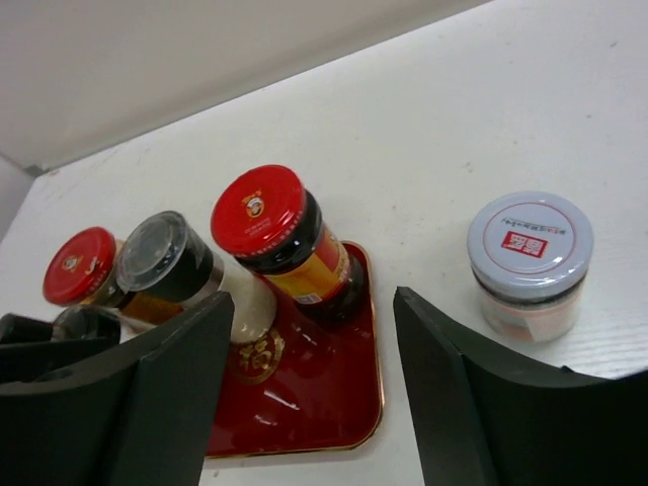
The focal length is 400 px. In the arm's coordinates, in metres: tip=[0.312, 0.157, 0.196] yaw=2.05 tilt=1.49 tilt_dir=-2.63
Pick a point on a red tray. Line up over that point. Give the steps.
Red tray: pixel (302, 389)
Spot straight below the gripper: (426, 403)
Error right in the image ≈ -0.097 m
Error up in the image ≈ 0.021 m
Image right, in the arm's axes = (cos(yaw), sin(yaw)) = (cos(2.05), sin(2.05)) = (-0.461, 0.887)
Image up, in the arm's axes = (-sin(yaw), cos(yaw)) = (-0.887, -0.461)
Move = error right × image right + error up × image up = -0.097 × (-0.461, 0.887) + 0.021 × (-0.887, -0.461) = (0.026, -0.096) m
New position = tip + move = (0.312, 0.157) + (0.026, -0.096) = (0.338, 0.061) m
Length of the move = √(0.026² + (-0.096)²) = 0.099 m
Already lined up (within 0.02 m)? 0.099 ≥ 0.02, so no
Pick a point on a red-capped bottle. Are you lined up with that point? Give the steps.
Red-capped bottle: pixel (266, 218)
Spot straight below the gripper: (426, 403)
Error right in the image ≈ -0.049 m
Error up in the image ≈ 0.081 m
Image right, in the arm's axes = (cos(yaw), sin(yaw)) = (cos(2.05), sin(2.05)) = (-0.461, 0.887)
Image up, in the arm's axes = (-sin(yaw), cos(yaw)) = (-0.887, -0.461)
Move = error right × image right + error up × image up = -0.049 × (-0.461, 0.887) + 0.081 × (-0.887, -0.461) = (-0.049, -0.081) m
New position = tip + move = (0.312, 0.157) + (-0.049, -0.081) = (0.263, 0.076) m
Length of the move = √((-0.049)² + (-0.081)²) = 0.095 m
Lined up (within 0.02 m)? 0.095 ≥ 0.02, so no
